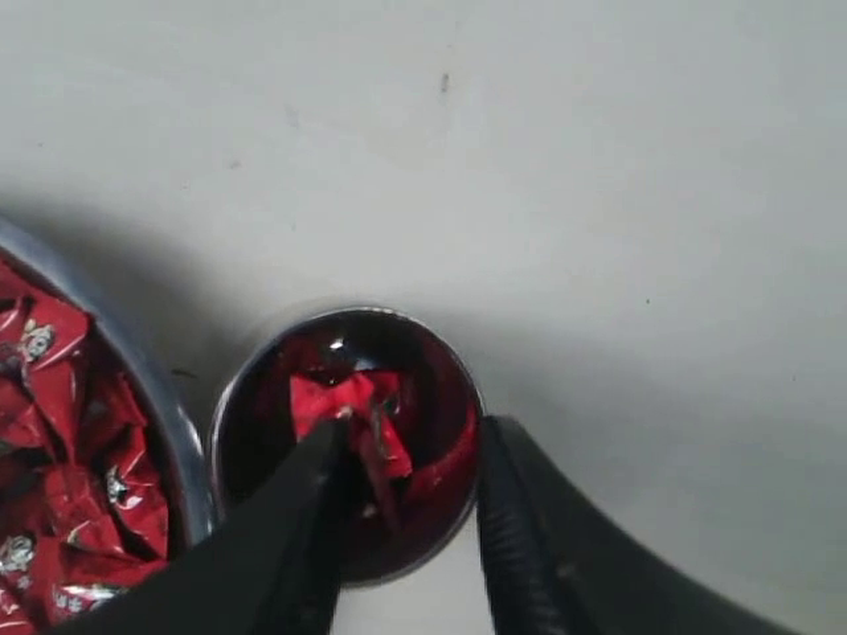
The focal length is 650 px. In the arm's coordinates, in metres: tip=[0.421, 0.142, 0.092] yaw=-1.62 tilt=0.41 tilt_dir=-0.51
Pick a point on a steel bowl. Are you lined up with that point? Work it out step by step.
Steel bowl: pixel (28, 254)
Where the gripper would land: (366, 397)
Offset right in the picture ≈ -0.093 m
Offset up in the picture ≈ 0.040 m
Picture right, in the arm's axes = (cos(yaw), sin(yaw)) = (cos(-1.62), sin(-1.62)) = (-0.049, -0.999)
Picture up, in the arm's axes = (-sin(yaw), cos(yaw)) = (0.999, -0.049)
Move = offset right × picture right + offset up × picture up = -0.093 × (-0.049, -0.999) + 0.040 × (0.999, -0.049) = (0.045, 0.091) m
New position = tip + move = (0.421, 0.142) + (0.045, 0.091) = (0.466, 0.233) m
Distance to move = √(0.045² + 0.091²) = 0.102 m
Lined up (within 0.02 m)? 0.102 ≥ 0.02, so no
